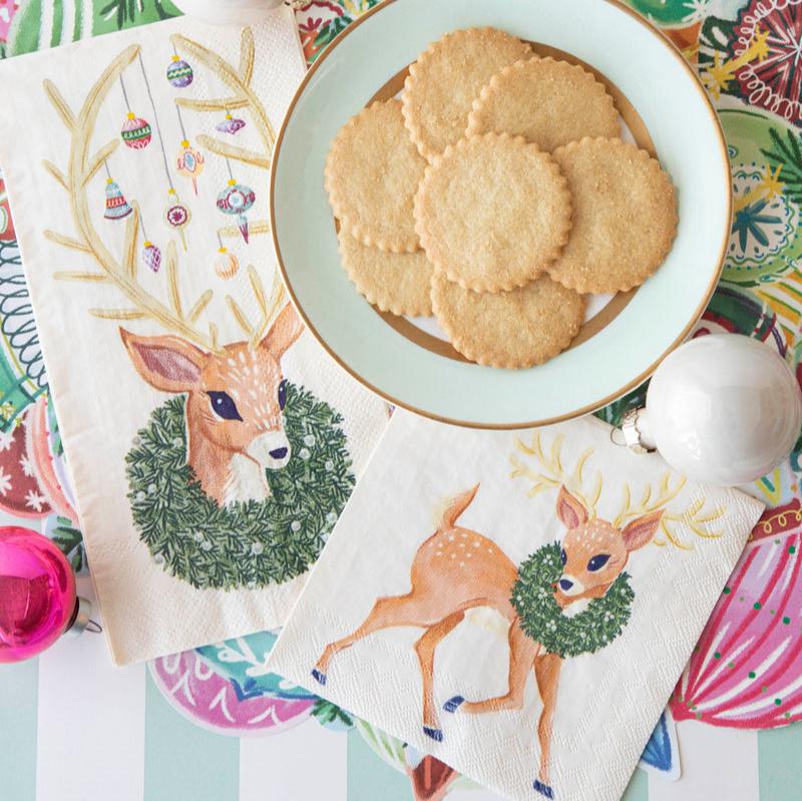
How much is the width of the sugar sprinkled cookie at <493, 212> in m? 0.051
Before I pick it up, is the stack of cookies at <496, 199> wider than 0.26 m? No.
What's the distance to the sugar sprinkled cookie at <493, 212> from the camera position in m? 0.403
